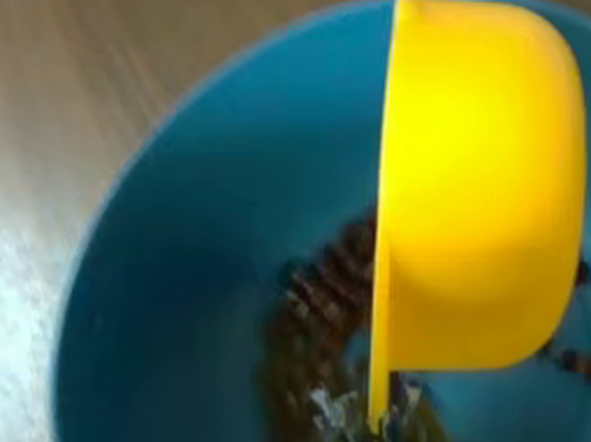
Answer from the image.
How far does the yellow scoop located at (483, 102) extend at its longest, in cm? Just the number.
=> 5.6
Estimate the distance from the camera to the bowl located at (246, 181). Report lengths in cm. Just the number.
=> 24.5
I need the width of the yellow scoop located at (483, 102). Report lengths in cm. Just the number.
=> 3.0
